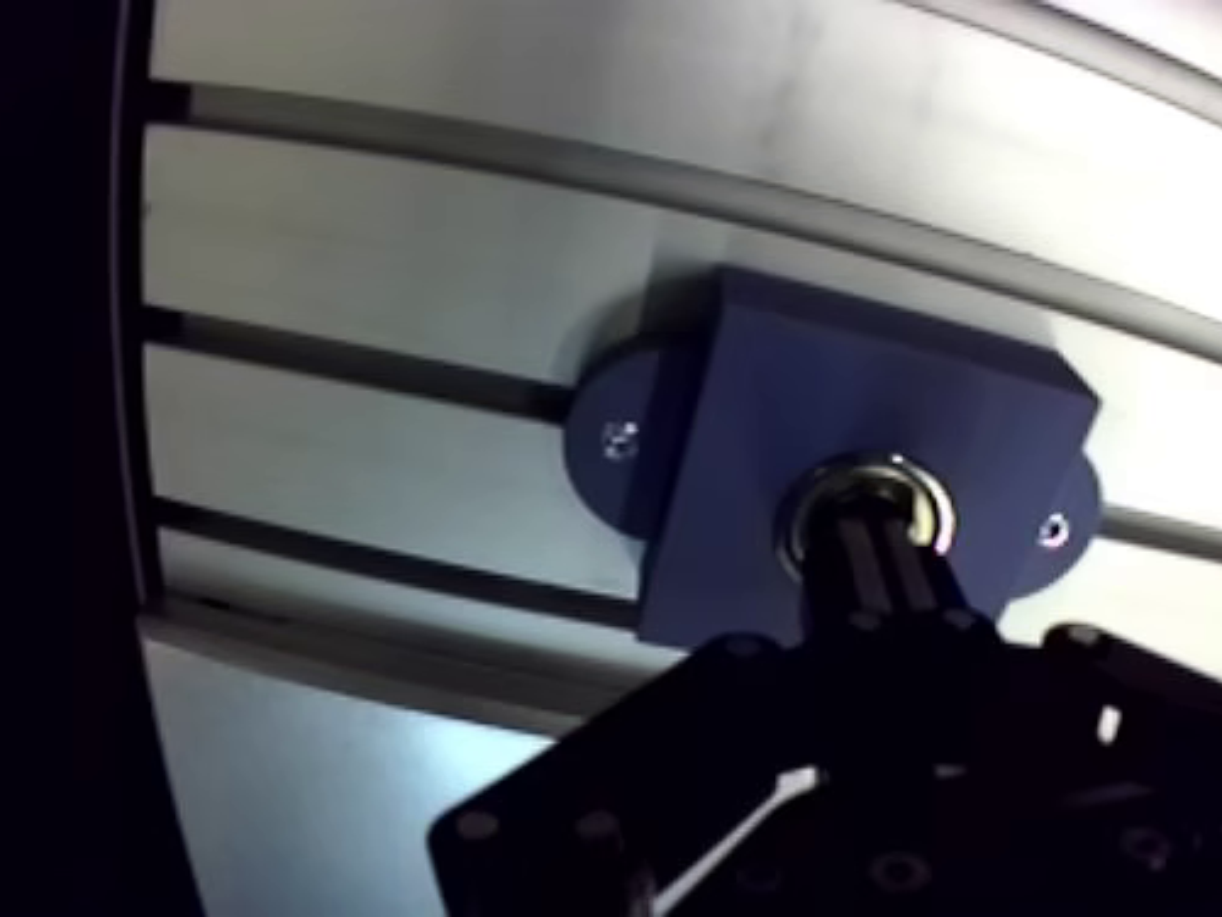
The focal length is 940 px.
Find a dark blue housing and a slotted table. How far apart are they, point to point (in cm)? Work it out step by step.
Dark blue housing: at (893, 391), depth ≈ 16.6 cm
Slotted table: at (406, 271), depth ≈ 17.7 cm
Gap in the image plane ≈ 9.7 cm
Depth gap = 17.7 - 16.6 = 1.1 cm
Distance = √(gap in the image plane² + depth gap²) = √(9.7² + 1.1²) = 9.8 cm
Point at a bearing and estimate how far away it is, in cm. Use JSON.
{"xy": [832, 486], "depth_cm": 17.2}
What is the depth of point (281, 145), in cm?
16.3
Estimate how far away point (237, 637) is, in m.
0.214
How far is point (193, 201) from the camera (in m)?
0.167
